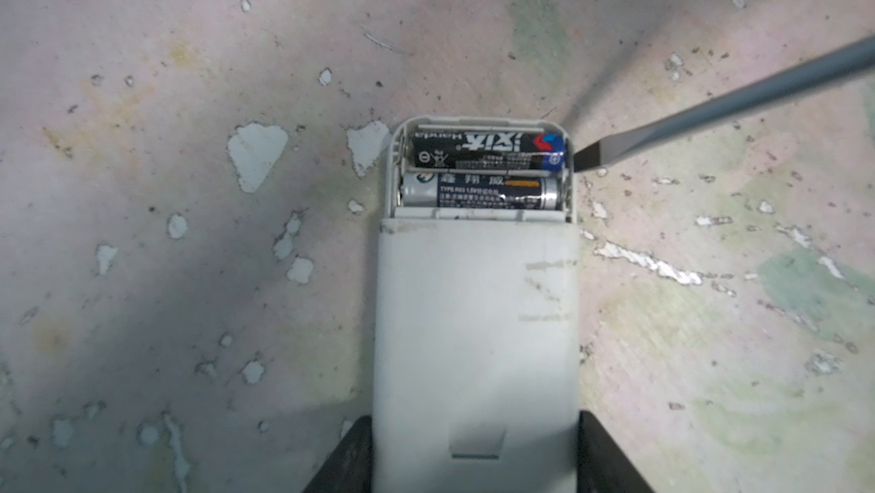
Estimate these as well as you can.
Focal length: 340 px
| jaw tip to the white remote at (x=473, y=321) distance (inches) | 1.2 |
